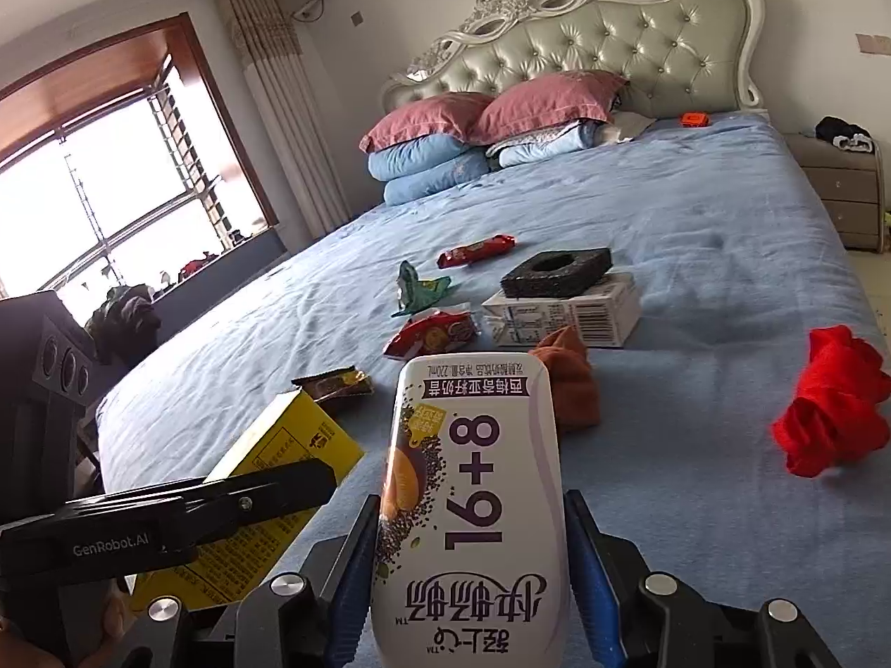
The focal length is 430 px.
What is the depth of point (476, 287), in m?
0.489
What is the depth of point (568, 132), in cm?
136.7
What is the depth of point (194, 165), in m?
2.268
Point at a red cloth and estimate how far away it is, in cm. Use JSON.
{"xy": [832, 421], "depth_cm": 12.8}
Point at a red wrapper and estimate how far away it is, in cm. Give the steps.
Pixel: (500, 244)
Opposite edges: (437, 264), (515, 239)
Span in pixels = sqrt((515 - 437)^2 + (264 - 239)^2) = 82 px
Physical span: about 11.2 cm
Depth = focal length * physical span / span in pixels = 430 * 11.2 / 82 = 58.7 cm
